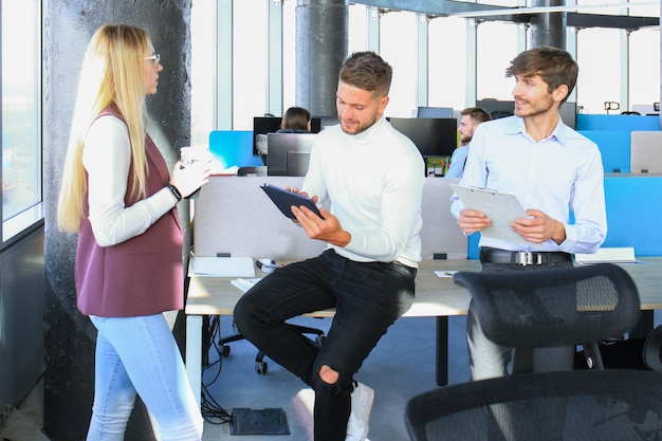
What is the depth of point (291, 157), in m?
5.38
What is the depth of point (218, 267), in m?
3.37
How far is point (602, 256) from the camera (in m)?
3.68
